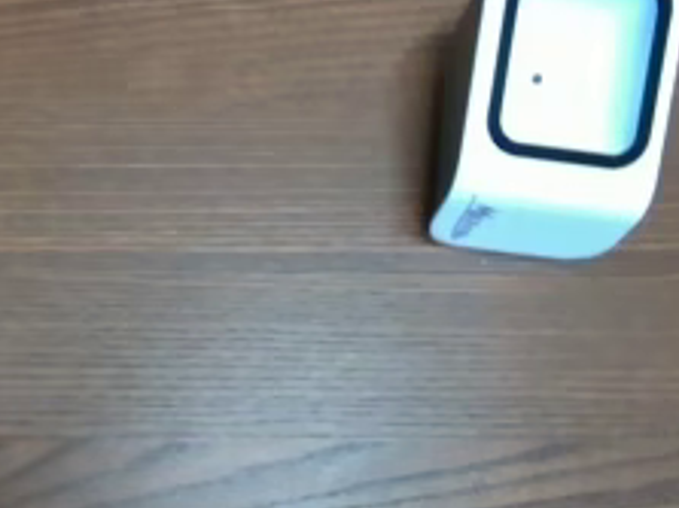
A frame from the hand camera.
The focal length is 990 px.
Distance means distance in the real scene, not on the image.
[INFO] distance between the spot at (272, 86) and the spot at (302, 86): 1.5 centimetres
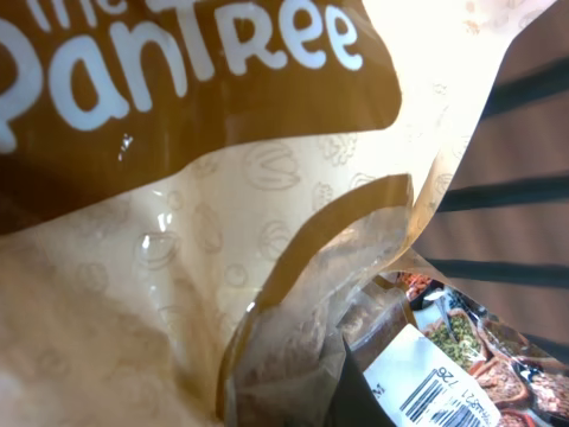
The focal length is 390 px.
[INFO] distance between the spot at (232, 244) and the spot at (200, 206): 1.0 centimetres
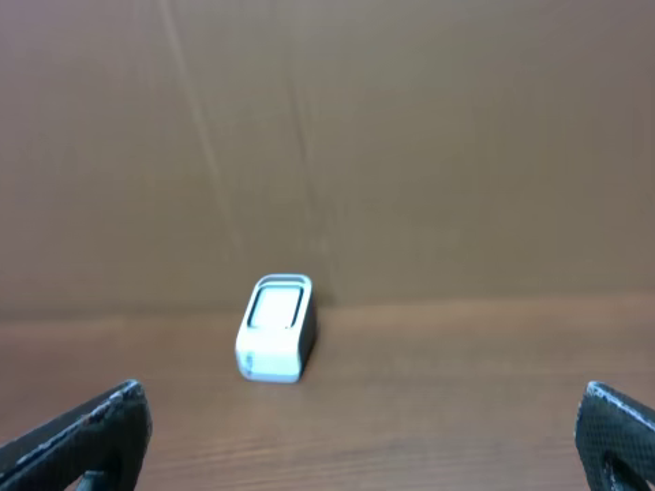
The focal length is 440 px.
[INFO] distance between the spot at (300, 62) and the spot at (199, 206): 27.0 centimetres
